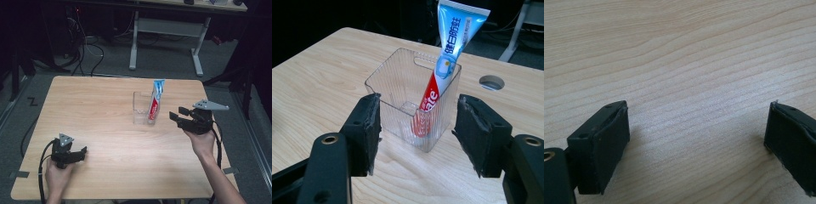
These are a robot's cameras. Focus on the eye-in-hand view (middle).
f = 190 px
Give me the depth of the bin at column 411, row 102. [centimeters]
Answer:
roughly 36.9 cm
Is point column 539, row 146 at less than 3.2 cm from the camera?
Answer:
no
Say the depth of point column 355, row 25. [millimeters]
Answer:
roughly 1525 mm
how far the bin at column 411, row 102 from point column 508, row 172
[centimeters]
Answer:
roughly 30.2 cm
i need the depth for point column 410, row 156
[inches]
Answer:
roughly 11.4 in
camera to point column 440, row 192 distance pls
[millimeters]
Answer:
roughly 251 mm
